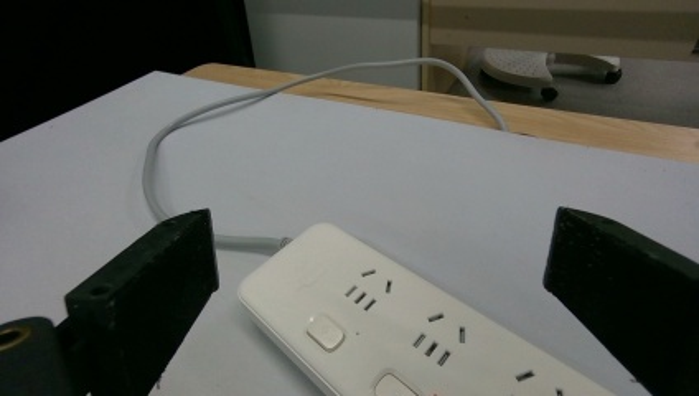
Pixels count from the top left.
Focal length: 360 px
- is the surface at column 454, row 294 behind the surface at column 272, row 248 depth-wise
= No.
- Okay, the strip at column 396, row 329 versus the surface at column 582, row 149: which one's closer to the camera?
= strip at column 396, row 329
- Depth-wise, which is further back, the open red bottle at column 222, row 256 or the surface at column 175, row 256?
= Can't see any open red bottle.
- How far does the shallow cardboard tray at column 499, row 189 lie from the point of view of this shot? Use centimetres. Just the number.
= Shallow cardboard tray not found.
